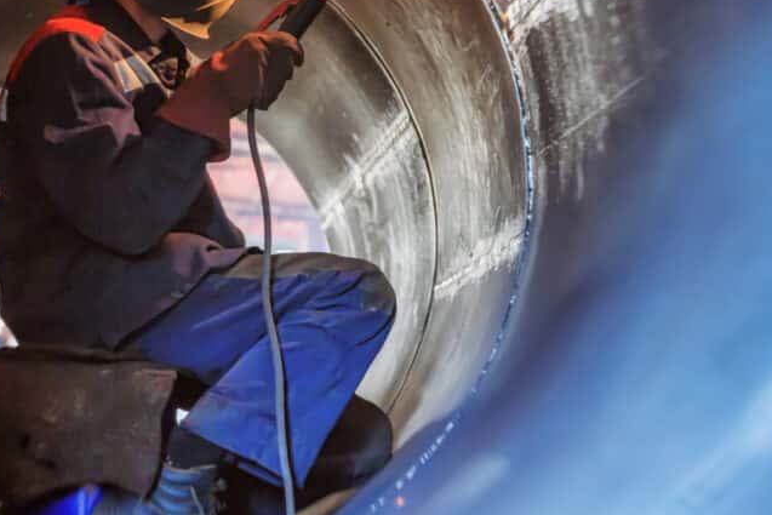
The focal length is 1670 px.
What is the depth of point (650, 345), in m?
2.075
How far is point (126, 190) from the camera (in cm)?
252.0
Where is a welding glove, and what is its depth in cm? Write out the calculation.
Pixel: (234, 83)
Edge pixels: (173, 124), (296, 39)
Span in the image = √((296 − 173)² + (124 − 39)²) = 150 px
Actual span ≈ 23.4 cm
Depth = focal length × actual span ÷ span in the image = 1670 × 23.4 ÷ 150 = 260.5 cm
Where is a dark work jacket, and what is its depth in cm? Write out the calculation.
Pixel: (98, 184)
Edge pixels: (96, 1), (103, 345)
Span in the image = √((103 − 96)² + (345 − 1)²) = 344 px
Actual span ≈ 54.3 cm
Depth = focal length × actual span ÷ span in the image = 1670 × 54.3 ÷ 344 = 263.6 cm
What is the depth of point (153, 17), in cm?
282.6
